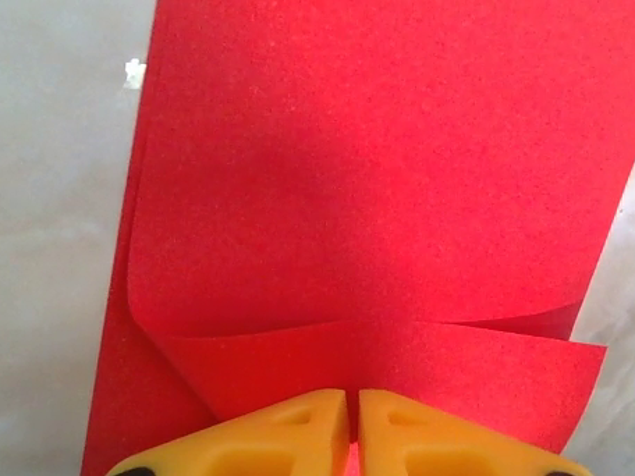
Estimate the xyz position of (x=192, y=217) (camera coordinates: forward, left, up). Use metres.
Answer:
(0.071, 0.016, 0.003)

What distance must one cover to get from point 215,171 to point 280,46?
0.059ft

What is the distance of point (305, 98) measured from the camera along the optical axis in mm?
73

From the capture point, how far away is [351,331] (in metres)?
0.091

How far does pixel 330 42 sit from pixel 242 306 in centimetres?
3.9

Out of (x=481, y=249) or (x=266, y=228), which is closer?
(x=266, y=228)

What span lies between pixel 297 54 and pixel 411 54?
19 millimetres

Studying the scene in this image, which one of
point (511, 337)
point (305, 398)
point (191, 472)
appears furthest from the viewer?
point (511, 337)

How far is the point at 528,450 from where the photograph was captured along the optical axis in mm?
69

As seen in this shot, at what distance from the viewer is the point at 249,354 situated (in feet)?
0.269

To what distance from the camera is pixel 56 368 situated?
6.9 cm

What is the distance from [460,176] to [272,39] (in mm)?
41

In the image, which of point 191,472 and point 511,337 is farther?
point 511,337

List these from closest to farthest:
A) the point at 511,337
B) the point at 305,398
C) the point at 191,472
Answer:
1. the point at 191,472
2. the point at 305,398
3. the point at 511,337

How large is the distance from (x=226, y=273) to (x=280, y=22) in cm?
3.4

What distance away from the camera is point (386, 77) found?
0.078 m

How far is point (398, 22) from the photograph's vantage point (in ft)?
0.250

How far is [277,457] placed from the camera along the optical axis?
72 mm

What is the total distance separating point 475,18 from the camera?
3.24 inches

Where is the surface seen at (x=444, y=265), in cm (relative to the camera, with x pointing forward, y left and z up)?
(9.7, -2.3, -0.5)

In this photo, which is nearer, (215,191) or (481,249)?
(215,191)

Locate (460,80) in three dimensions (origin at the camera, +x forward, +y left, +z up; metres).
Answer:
(0.085, -0.023, 0.025)

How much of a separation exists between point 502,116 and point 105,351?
0.234ft
